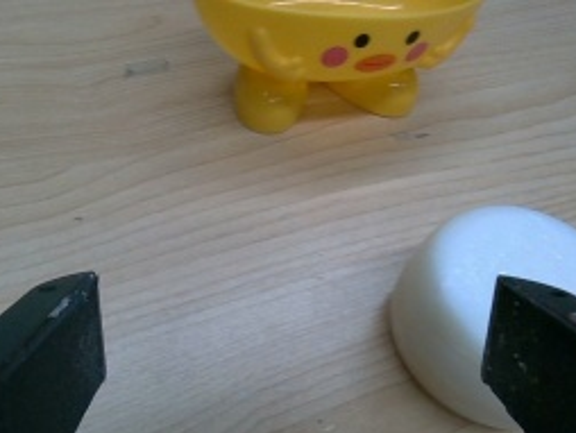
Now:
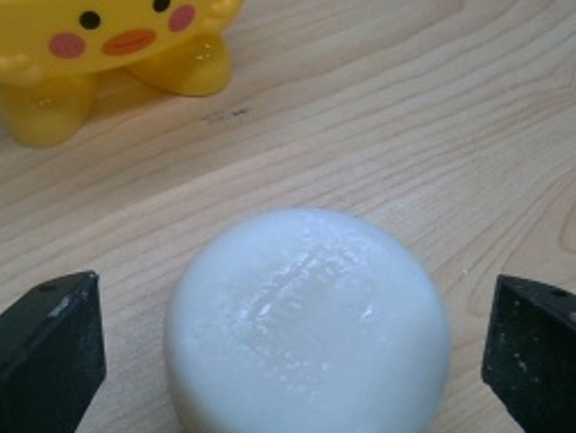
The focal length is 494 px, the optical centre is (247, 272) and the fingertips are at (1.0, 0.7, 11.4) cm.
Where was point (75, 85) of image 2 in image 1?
[301, 90]
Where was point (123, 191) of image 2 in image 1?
[332, 179]
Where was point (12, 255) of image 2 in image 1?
[248, 211]
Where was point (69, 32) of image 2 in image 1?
[342, 47]
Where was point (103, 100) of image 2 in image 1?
[310, 106]
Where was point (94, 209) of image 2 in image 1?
[310, 188]
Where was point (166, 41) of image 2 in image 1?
[397, 67]
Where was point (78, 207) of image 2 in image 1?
[297, 184]
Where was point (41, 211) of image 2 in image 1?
[268, 182]
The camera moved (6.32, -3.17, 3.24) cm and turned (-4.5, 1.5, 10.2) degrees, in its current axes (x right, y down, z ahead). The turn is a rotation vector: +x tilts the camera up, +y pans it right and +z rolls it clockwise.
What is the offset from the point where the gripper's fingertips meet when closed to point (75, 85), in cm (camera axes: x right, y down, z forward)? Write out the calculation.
In image 1: (301, 90)
Lens distortion: small
Corrected for the turn = (301, 90) rotated by (4.5, -1.5, -10.2) degrees = (252, 39)
Shift in x = 252 − 75 = 177 px
Pixels from centre = 252 − 247 = 5 px
Depth = (focal length × move right − pixels from centre × move ahead) / shift = (494 × 6.32 − 5 × 3.24) / 177 = (3122.08 − 16.2) / 177 = 3105.88 / 177 = 17.5 cm
Right of the camera = (x − centre x) × depth / focal length = (75 − 247) × 17.5 / 494 = -6.1 cm
Down from the camera = (y − centre y) × depth / focal length = (85 − 272) × 17.5 / 494 = -6.6 cm
Offset = (right, down, depth) − fingertips = (-6.1, -6.6, 17.5) − (1.0, 0.7, 11.4) = (-7.1, -7.3, 6.1) cm
Would closing now pinch that exact spot? no
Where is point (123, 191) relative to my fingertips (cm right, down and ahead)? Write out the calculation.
In image 1: (332, 179)
Lens distortion: small
Corrected for the turn = (332, 179) rotated by (4.5, -1.5, -10.2) degrees = (299, 126)
Shift in x = 299 − 123 = 176 px
Pixels from centre = 299 − 247 = 52 px
Depth = (focal length × move right − pixels from centre × move ahead) / shift = (494 × 6.32 − 52 × 3.24) / 176 = (3122.08 − 168.48) / 176 = 2953.6 / 176 = 16.8 cm
Right of the camera = (x − centre x) × depth / focal length = (123 − 247) × 16.8 / 494 = -4.2 cm
Down from the camera = (y − centre y) × depth / focal length = (191 − 272) × 16.8 / 494 = -2.8 cm
Offset = (right, down, depth) − fingertips = (-4.2, -2.8, 16.8) − (1.0, 0.7, 11.4) = (-5.2, -3.5, 5.4) cm
Would closing now pinch that exact spot? no
